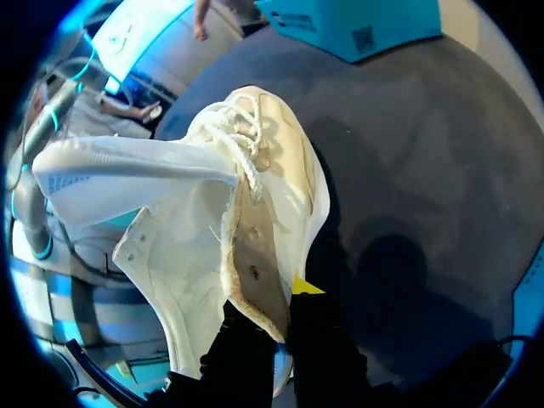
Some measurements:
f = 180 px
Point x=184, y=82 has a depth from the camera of 1.309 m.
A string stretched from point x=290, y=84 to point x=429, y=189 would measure 0.270 m.
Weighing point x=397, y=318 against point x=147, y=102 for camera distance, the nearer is point x=397, y=318.
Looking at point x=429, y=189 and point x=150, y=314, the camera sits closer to point x=429, y=189.
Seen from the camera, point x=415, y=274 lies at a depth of 0.130 m.
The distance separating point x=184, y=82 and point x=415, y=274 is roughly 2.172 m.
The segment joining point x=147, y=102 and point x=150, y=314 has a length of 1.982 m.
